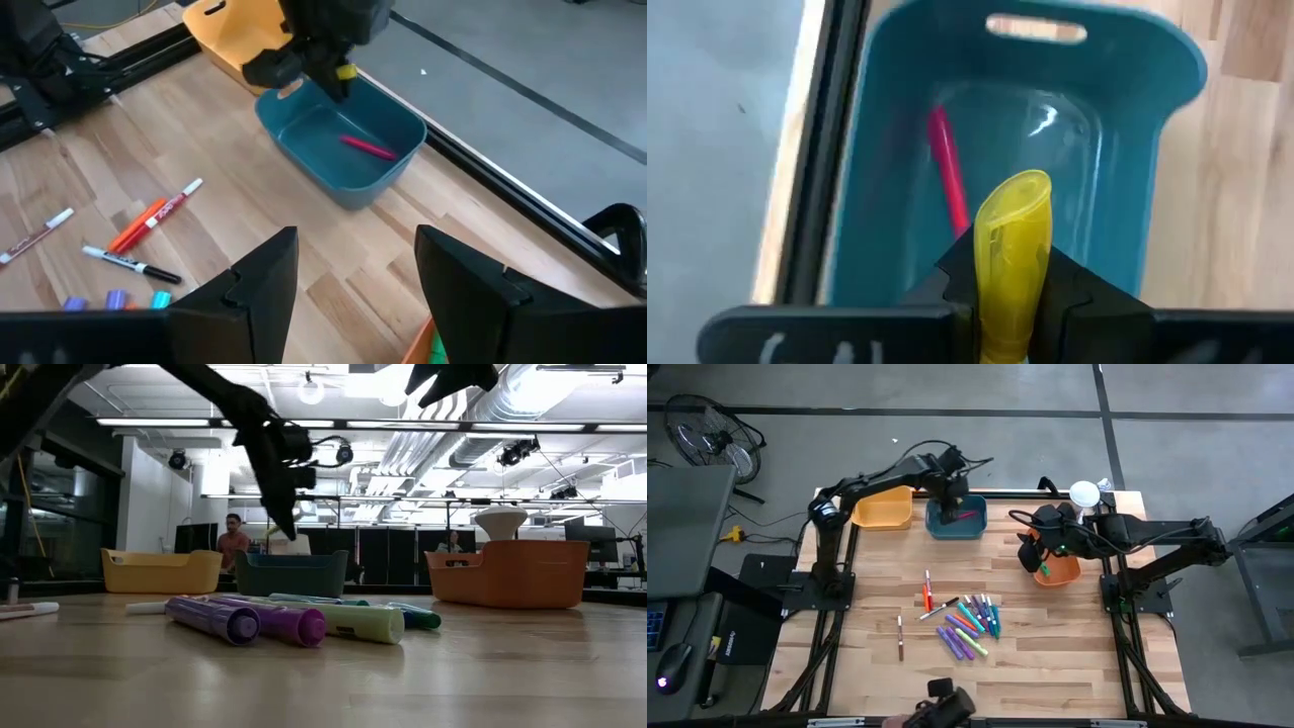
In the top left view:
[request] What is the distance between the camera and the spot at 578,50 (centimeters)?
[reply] Its depth is about 200.5 cm.
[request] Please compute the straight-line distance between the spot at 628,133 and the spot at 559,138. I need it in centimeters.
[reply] Around 35.9 cm.
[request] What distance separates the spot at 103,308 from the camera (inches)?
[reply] Close to 14.7 in.
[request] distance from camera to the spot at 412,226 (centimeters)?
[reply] Depth: 42.2 cm.
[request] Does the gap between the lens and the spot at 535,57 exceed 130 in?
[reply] no
